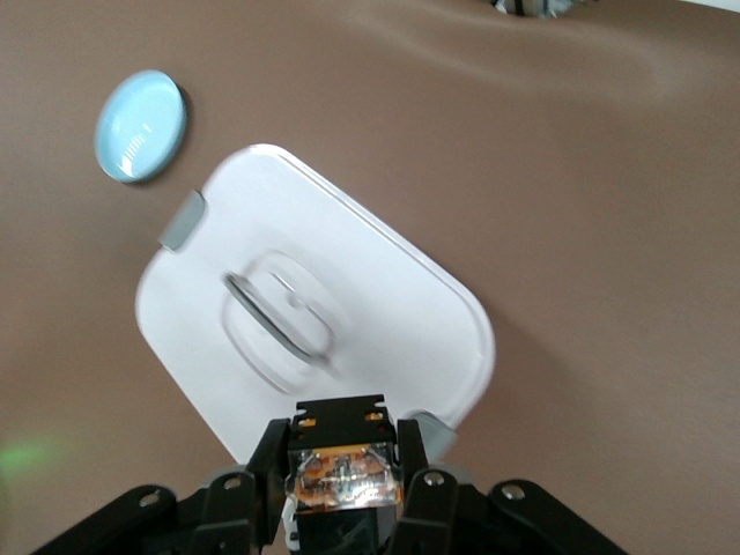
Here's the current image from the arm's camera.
### Please verify whether the lens is less than 7.2 inches from the surface at (428, 264). (Y/N)
N

### The box lid at (394, 311) from the orange switch at (345, 478), distance? A rough figure will do. Don't use digits.
nine inches

### Checking: how far is the blue plate at (140, 111) from my camera right now? A rough figure will do. Don't use digits.
twenty-nine inches

### Find the distance between the surface at (659, 338) and the camera. A rough figure will do. Don't use digits.
sixteen inches

### between the box lid at (394, 311) and the orange switch at (345, 478) which is further from camera
the box lid

